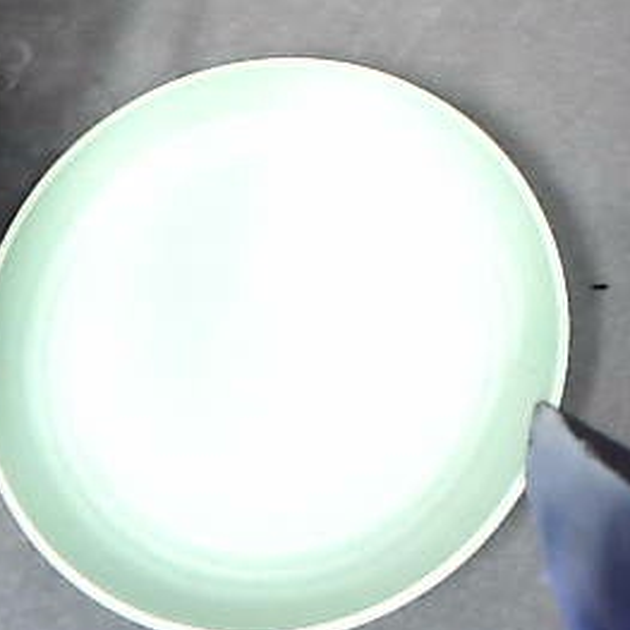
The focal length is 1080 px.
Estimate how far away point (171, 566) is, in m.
0.352
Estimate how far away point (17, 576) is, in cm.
37.4
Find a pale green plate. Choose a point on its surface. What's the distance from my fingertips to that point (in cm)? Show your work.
Where the fingertips would meet: at (209, 430), depth ≈ 13.4 cm
Pale green plate: at (274, 319), depth ≈ 38.0 cm
Forward = object depth − fingertip depth = 38.0 − 13.4 = 24.6 cm
Right of the fingertips ≈ 2.3 cm
Down from the fingertips ≈ 0.9 cm
Distance = √(forward² + right² + down²) = √(24.6² + 2.3² + 0.9²) = 24.7 cm
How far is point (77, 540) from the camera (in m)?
0.355
